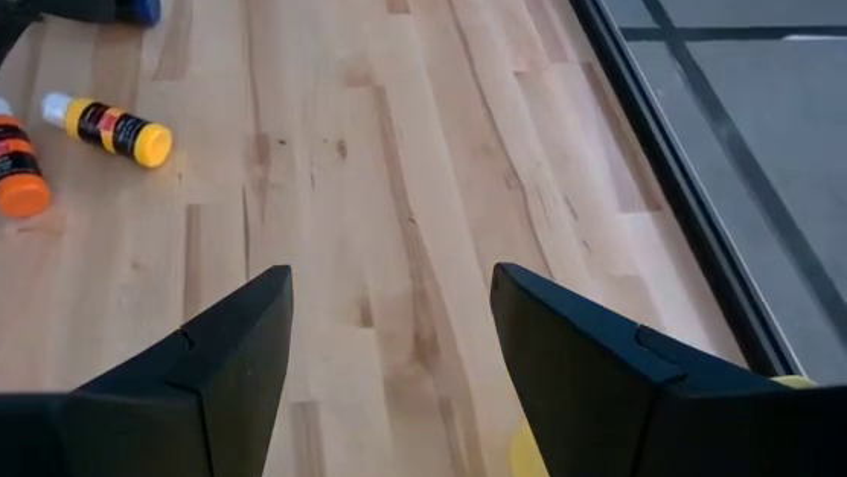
After a pan to centre the white cap at [57, 101] that goes twice as far as needed, on which side of centre does the white cap at [57, 101] end up, left or right?
(A) right
(B) left
(A)
After mirroring the image top-to-bottom, on which side of the gripper, right or left, would the white cap at [57, 101] sit?
(A) left
(B) right
(A)
